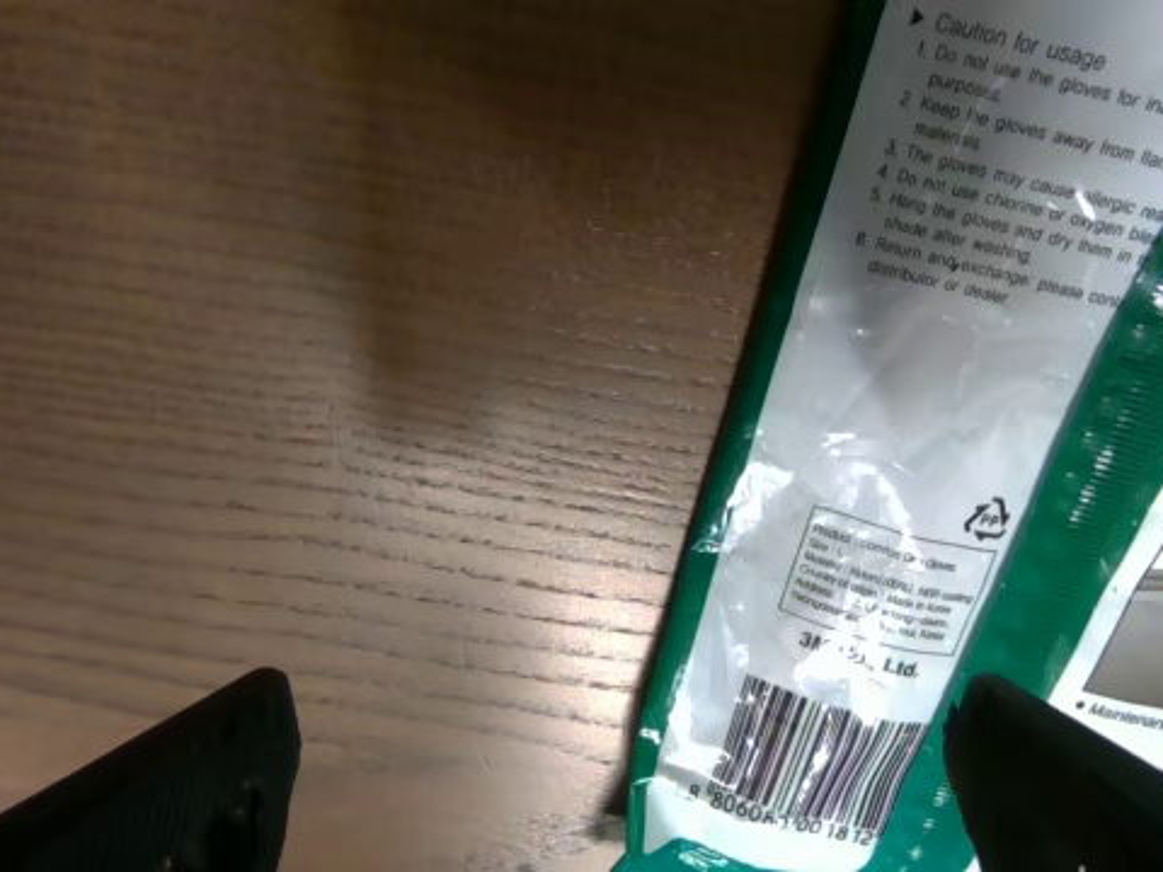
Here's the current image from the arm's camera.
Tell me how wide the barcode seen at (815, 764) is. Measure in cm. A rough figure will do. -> 4cm
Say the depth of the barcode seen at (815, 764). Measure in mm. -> 158mm
